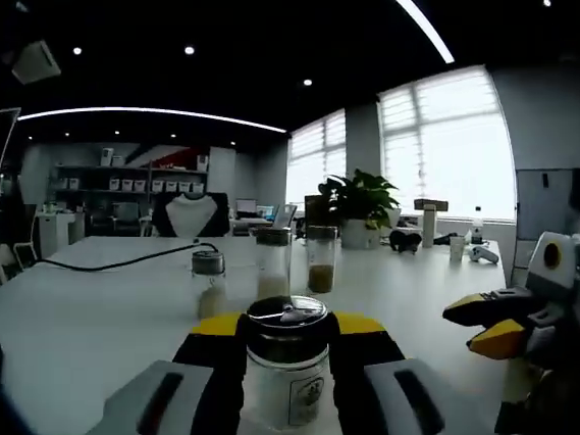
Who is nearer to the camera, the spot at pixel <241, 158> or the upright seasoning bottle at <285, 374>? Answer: The upright seasoning bottle at <285, 374>.
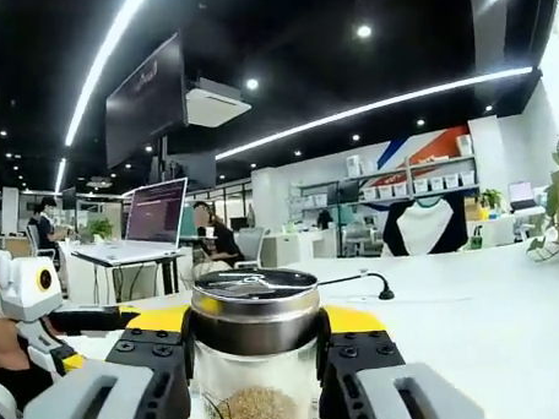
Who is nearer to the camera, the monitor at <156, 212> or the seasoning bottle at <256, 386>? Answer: The seasoning bottle.
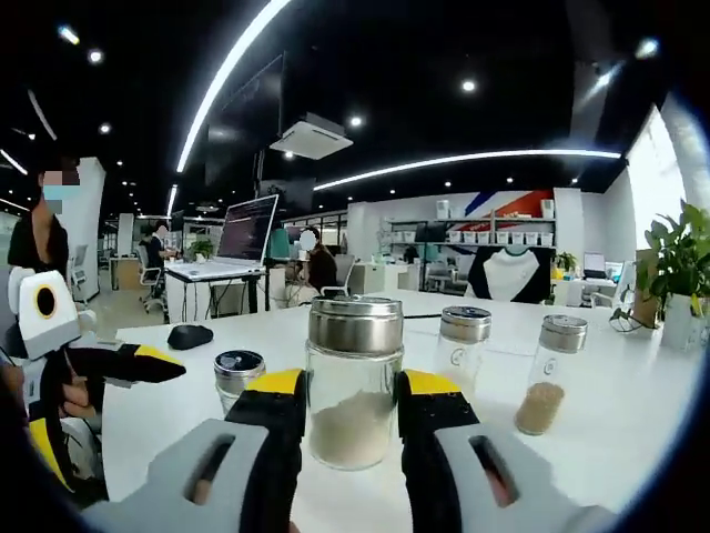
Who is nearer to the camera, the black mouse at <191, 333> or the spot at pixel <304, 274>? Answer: The black mouse at <191, 333>.
